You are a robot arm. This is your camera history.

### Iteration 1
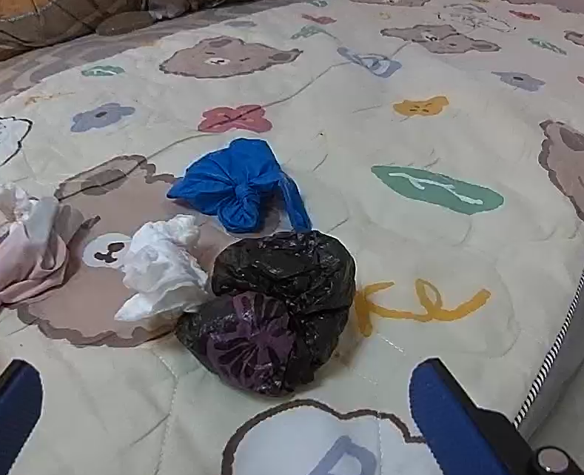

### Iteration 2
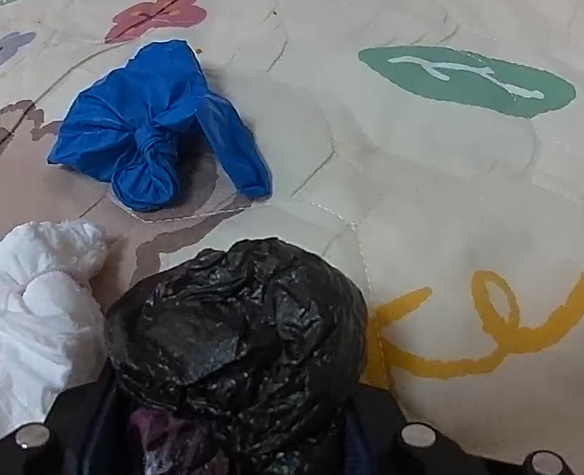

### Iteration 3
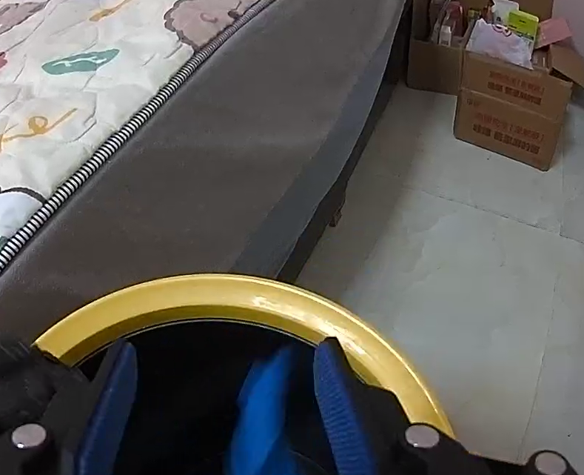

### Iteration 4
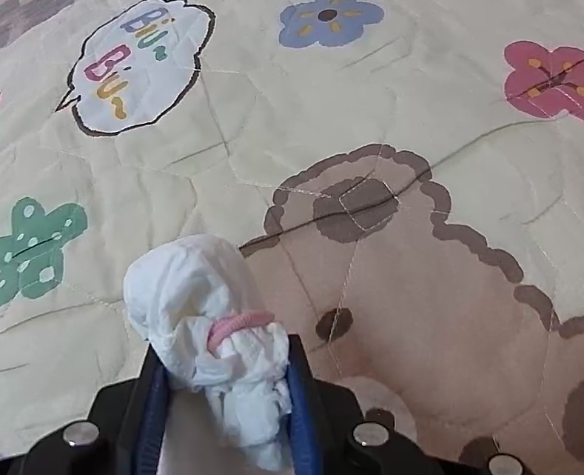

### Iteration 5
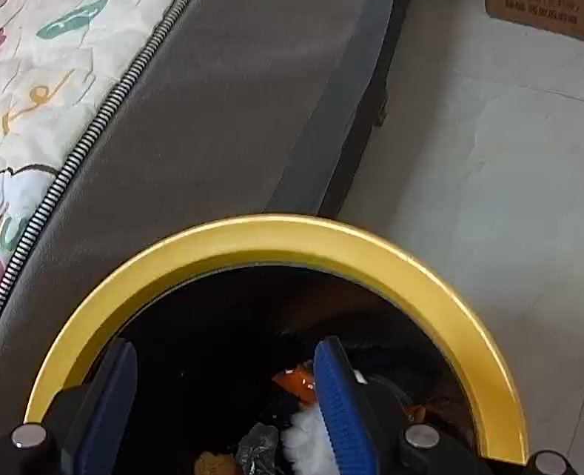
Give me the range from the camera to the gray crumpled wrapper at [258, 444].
It's 357 millimeters away.
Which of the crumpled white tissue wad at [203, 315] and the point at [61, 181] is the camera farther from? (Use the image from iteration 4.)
It's the point at [61, 181].
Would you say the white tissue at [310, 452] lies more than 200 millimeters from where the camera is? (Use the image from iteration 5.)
yep
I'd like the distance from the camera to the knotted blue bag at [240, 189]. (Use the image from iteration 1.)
I'd estimate 312 millimeters.
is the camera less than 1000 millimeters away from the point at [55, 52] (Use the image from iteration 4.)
yep
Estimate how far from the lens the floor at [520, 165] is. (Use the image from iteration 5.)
Around 784 millimeters.
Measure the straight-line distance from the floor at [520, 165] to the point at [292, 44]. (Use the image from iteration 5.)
Straight line: 531 millimeters.
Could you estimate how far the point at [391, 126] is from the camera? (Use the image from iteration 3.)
The depth is 1200 millimeters.
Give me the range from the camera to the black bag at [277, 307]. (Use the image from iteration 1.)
About 200 millimeters from the camera.
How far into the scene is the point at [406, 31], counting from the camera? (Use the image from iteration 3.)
Depth: 1210 millimeters.
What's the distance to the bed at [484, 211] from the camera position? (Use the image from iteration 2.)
It's about 152 millimeters away.
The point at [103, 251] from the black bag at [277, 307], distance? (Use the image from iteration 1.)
Estimated: 160 millimeters.
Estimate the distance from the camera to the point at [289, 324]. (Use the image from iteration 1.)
It's 201 millimeters away.
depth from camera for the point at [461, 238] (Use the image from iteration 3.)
Roughly 940 millimeters.
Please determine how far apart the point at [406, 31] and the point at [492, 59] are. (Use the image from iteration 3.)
roughly 357 millimeters
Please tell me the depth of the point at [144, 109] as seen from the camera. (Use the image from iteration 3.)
378 millimeters or so.
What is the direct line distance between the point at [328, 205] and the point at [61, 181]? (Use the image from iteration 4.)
Roughly 202 millimeters in a straight line.
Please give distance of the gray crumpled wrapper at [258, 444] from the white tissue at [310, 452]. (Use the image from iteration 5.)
Around 53 millimeters.
